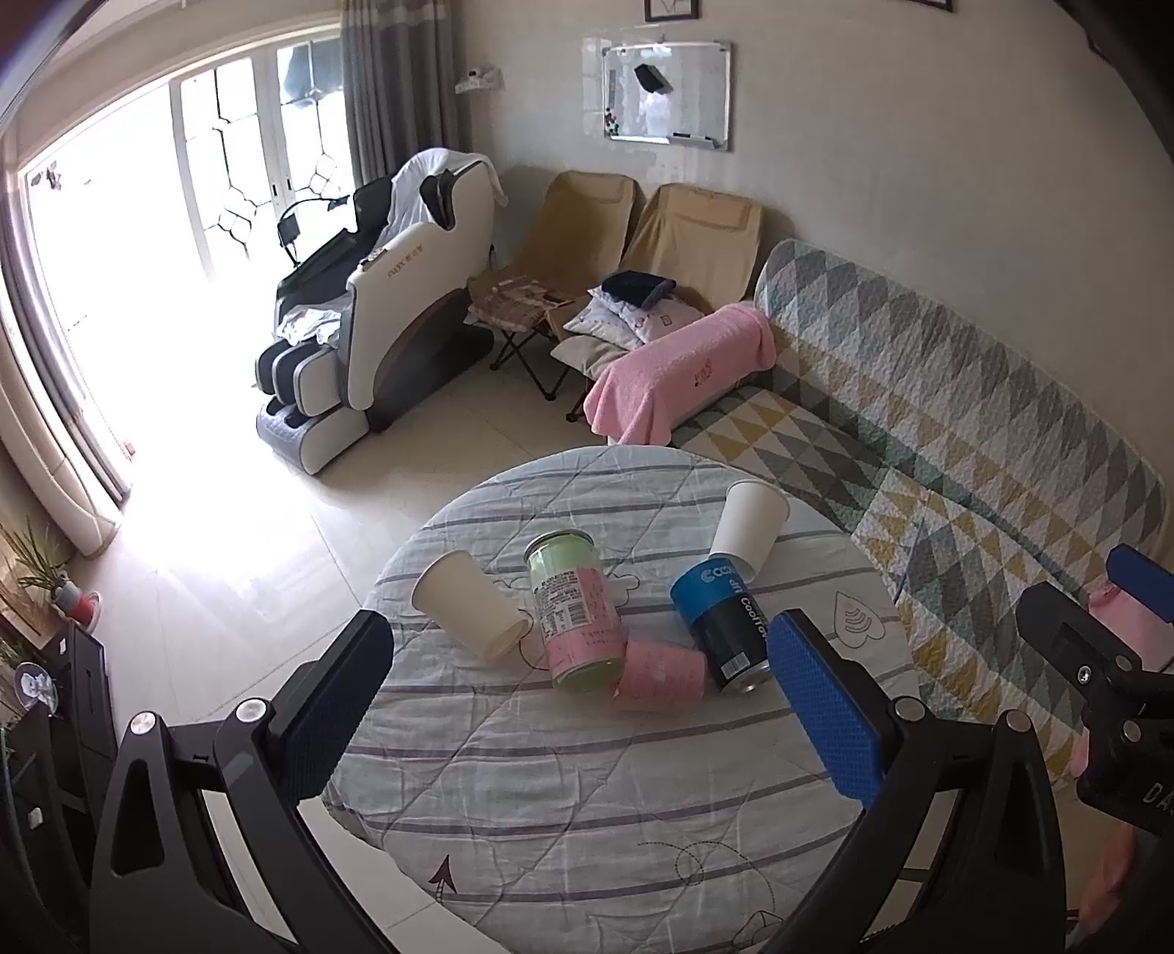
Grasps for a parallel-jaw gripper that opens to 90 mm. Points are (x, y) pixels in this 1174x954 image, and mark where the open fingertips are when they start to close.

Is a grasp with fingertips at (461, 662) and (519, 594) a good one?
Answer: Yes

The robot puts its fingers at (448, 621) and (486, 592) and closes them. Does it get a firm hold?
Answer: No

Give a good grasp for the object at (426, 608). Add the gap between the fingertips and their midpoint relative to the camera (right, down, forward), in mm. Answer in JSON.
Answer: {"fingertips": [[432, 633], [500, 580]], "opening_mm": 77, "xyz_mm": [-95, 107, 374]}

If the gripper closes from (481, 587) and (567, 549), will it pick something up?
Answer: No

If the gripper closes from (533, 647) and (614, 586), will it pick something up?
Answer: Yes

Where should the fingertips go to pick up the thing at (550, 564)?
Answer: [[536, 673], [625, 615]]

